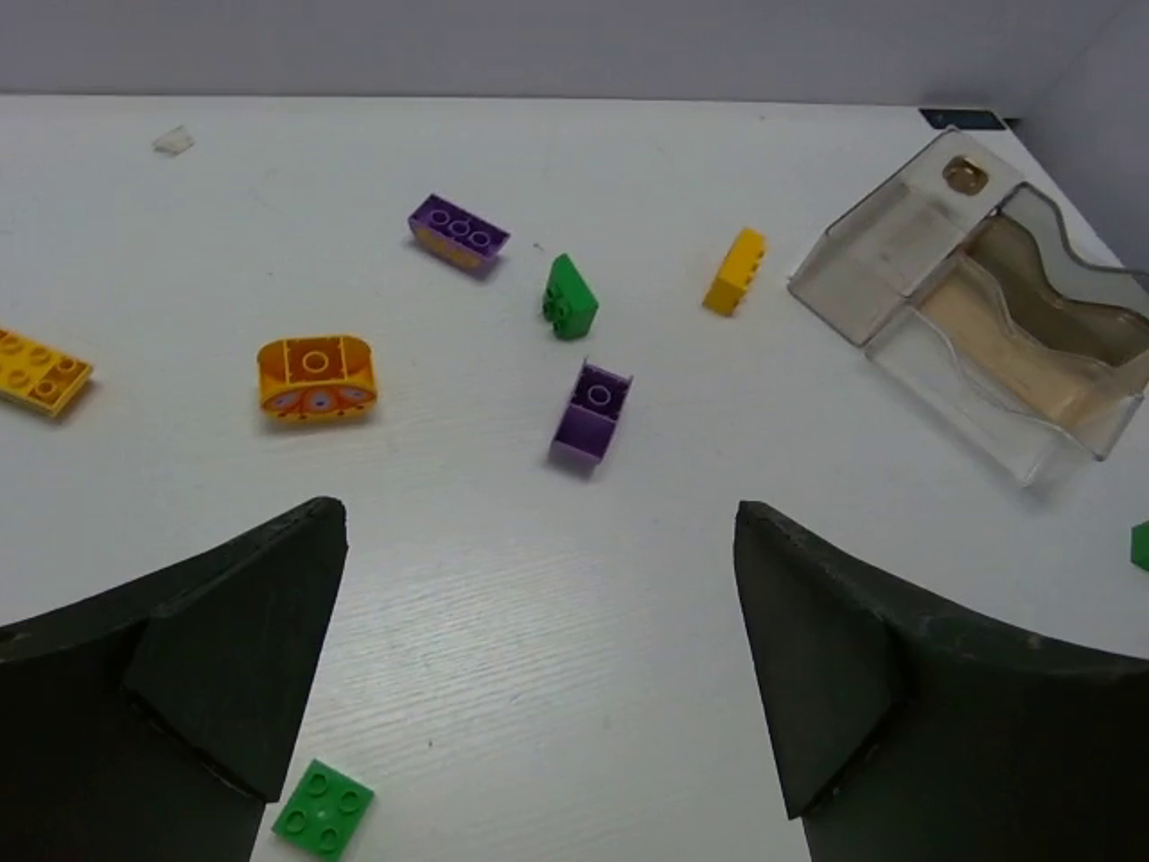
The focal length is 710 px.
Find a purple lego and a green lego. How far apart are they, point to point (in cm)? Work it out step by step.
Purple lego: at (444, 228), depth: about 48.5 cm
Green lego: at (320, 816), depth: about 30.9 cm
Difference in the image plane: about 31.2 cm
Depth difference = 48.5 - 30.9 = 17.6 cm
Straight-line distance = sqrt(difference in the image plane^2 + depth difference^2) = sqrt(31.2^2 + 17.6^2) = 35.8 cm
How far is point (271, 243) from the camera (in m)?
0.470
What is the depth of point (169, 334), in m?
0.420
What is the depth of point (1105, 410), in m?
0.505
